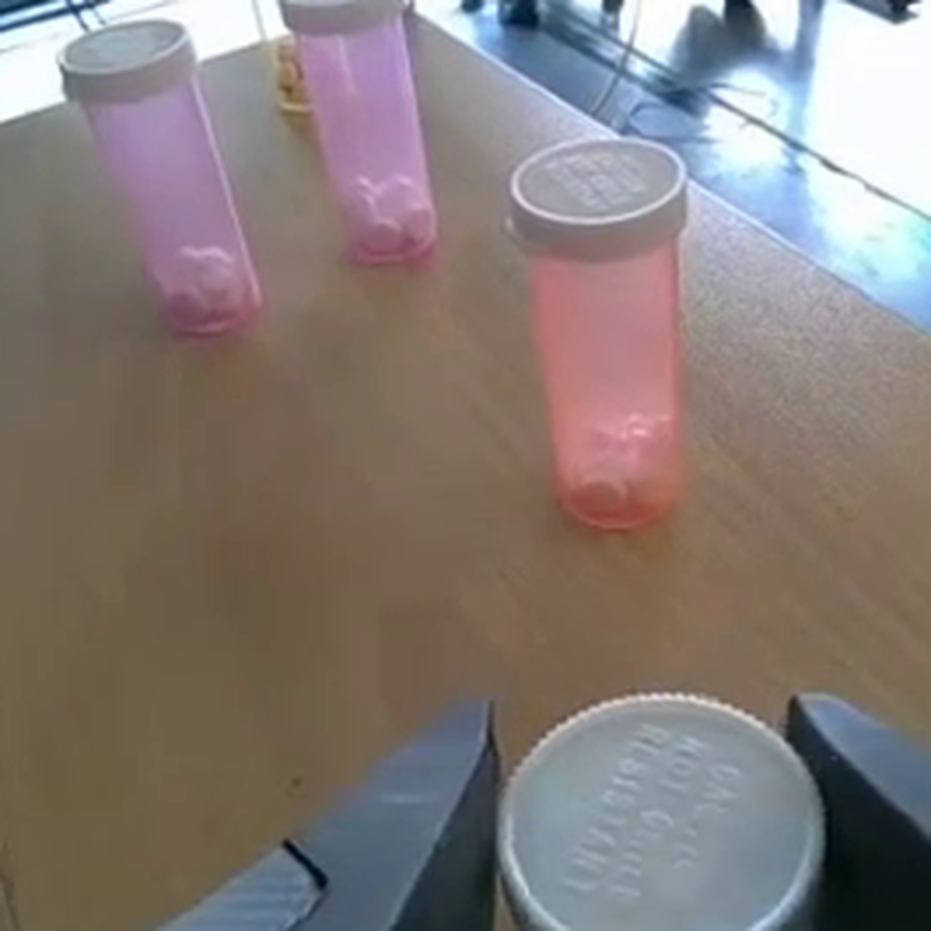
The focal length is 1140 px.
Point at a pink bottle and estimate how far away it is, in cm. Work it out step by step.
Position in the image: (127, 68)
Edge pixels: (117, 27), (202, 334)
Size in pixels = sqrt((202 - 117)^2 + (334 - 27)^2) = 319 px
Physical size ≈ 6.5 cm
Distance = focal length * physical size / size in pixels = 1140 * 6.5 / 319 = 23.2 cm
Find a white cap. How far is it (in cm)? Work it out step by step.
Position in the image: (663, 810)
Edge pixels: (502, 855), (820, 855)
Size in pixels = 820 - 502 = 318 px
Physical size ≈ 2.5 cm
Distance = focal length * physical size / size in pixels = 1140 * 2.5 / 318 = 9.0 cm
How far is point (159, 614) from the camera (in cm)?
19.8
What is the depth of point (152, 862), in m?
0.164
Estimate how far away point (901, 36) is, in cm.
260.9
